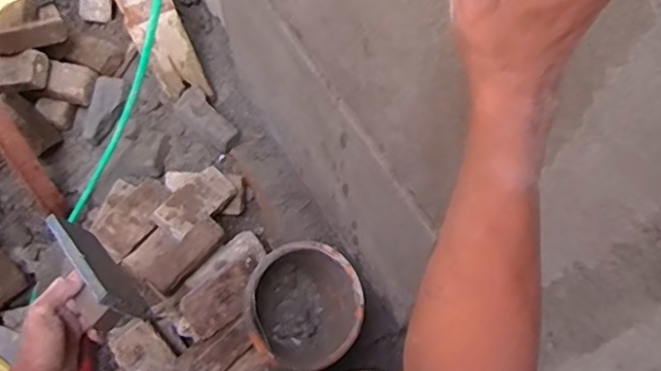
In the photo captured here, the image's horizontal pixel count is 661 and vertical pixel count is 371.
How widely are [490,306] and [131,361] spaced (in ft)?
3.874

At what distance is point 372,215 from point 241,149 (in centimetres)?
59.6

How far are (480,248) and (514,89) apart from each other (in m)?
0.086

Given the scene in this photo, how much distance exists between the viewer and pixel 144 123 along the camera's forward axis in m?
1.810

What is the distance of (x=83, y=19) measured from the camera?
6.627 ft

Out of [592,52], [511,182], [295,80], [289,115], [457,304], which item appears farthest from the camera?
[289,115]

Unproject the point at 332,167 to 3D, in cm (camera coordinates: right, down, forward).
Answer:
(0.4, -3.7, 124.1)

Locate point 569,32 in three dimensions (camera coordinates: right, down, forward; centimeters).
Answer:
(10.7, -6.8, 26.7)

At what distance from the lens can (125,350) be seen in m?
1.310

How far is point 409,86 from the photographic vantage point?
2.364 ft

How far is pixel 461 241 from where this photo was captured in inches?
12.55

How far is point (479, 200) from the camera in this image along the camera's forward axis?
0.997 ft

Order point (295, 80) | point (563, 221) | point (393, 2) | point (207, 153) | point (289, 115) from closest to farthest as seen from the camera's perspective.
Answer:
1. point (563, 221)
2. point (393, 2)
3. point (295, 80)
4. point (289, 115)
5. point (207, 153)

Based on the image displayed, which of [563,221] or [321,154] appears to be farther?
[321,154]

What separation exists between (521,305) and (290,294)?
104.3 centimetres

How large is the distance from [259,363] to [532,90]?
44.52 inches

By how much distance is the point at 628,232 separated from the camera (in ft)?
1.674

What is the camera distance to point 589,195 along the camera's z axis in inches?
21.02

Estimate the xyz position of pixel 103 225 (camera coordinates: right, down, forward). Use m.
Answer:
(-0.558, 0.098, 1.417)

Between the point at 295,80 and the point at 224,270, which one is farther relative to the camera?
the point at 224,270

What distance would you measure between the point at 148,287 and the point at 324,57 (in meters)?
0.813

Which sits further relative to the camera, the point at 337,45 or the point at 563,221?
the point at 337,45

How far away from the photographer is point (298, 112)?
127.6cm
